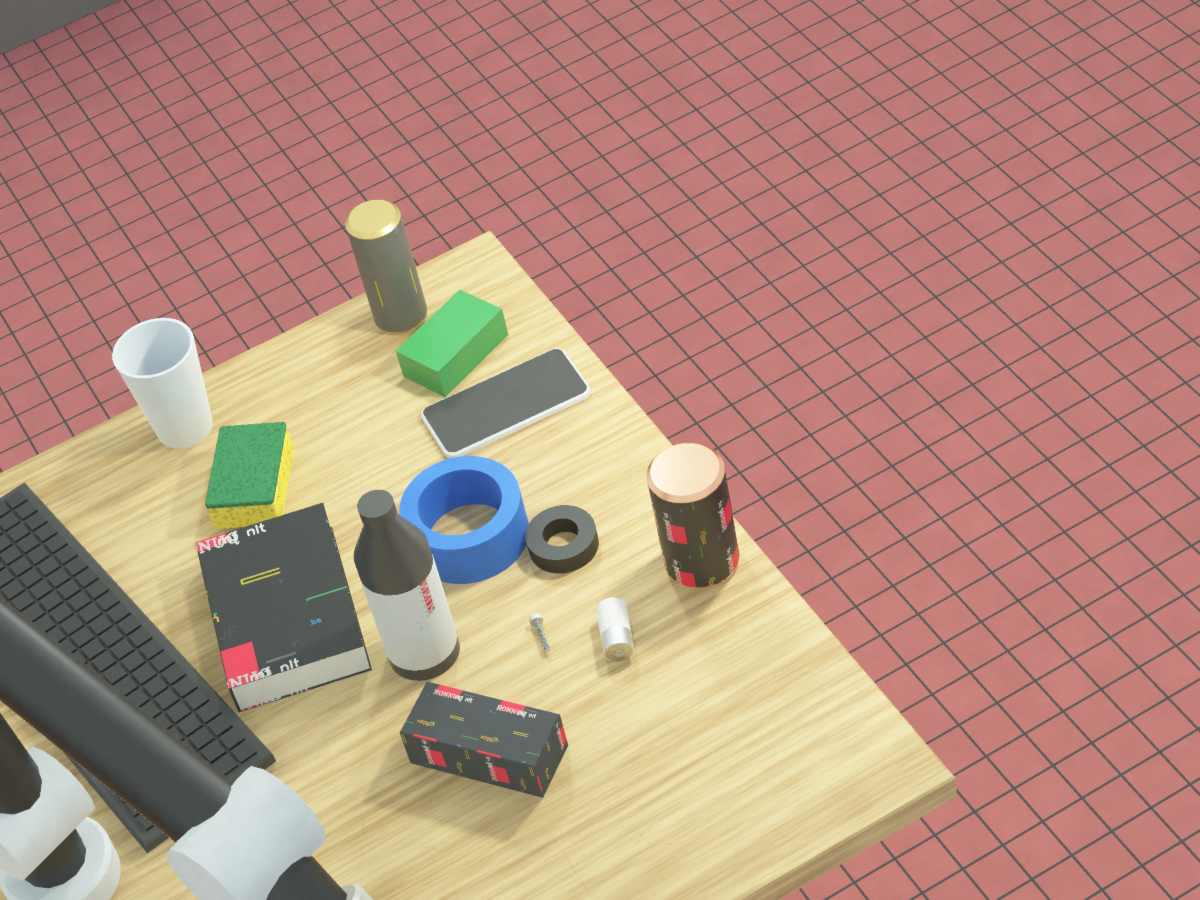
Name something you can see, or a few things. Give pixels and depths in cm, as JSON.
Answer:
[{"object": "bottle", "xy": [404, 591], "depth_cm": 204.9}]

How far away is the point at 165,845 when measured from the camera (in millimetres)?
2061

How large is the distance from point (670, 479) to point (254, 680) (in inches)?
15.45

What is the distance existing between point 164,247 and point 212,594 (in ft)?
4.79

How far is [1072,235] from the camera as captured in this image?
3.31 metres

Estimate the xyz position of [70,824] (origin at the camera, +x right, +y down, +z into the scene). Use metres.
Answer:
(-0.417, 0.295, 1.969)

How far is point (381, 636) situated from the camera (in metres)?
2.11

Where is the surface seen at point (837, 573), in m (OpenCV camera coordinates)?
(0.283, 0.147, 2.984)

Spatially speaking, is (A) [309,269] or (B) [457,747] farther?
(A) [309,269]

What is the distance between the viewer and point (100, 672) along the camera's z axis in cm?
217.8

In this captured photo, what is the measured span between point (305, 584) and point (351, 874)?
286 mm

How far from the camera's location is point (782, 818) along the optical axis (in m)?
1.99

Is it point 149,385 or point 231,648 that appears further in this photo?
point 149,385

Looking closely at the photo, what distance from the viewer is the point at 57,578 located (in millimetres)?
2255

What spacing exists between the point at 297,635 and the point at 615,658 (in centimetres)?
27.5

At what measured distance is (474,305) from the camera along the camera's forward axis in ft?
7.82

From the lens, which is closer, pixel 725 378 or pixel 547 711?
pixel 547 711

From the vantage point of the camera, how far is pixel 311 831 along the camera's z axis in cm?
163.9
